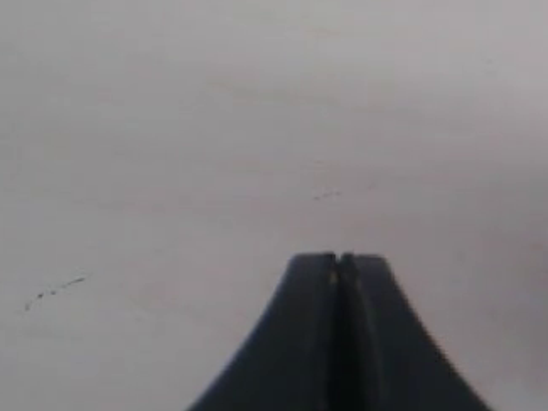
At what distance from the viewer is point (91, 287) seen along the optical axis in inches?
13.29

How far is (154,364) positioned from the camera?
0.313 meters

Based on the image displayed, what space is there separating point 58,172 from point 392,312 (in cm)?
30.5

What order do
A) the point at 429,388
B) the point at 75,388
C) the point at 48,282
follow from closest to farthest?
the point at 429,388 → the point at 75,388 → the point at 48,282

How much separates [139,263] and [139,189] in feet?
0.147

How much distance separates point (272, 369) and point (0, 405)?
23.6cm

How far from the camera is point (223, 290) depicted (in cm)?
34.0

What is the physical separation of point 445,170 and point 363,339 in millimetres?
317

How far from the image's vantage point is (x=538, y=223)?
37.7cm

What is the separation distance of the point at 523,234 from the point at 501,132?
74 millimetres

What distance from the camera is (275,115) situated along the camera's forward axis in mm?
425

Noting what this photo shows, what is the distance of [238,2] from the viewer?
1.658 ft

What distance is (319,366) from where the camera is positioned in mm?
90

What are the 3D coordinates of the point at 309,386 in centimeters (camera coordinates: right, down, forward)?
(0.4, 1.8, 8.5)

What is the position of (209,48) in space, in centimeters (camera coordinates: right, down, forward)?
(-3.7, -8.9, 46.6)

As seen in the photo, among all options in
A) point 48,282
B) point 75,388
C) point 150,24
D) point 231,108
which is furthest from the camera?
point 150,24

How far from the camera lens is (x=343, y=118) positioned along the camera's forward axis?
0.425 m

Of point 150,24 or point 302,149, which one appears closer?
point 302,149

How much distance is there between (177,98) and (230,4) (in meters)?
0.102

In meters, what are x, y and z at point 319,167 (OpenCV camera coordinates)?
(0.022, -0.018, 0.398)

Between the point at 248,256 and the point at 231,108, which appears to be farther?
the point at 231,108

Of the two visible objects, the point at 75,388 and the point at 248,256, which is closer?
the point at 75,388

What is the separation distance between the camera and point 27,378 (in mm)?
307
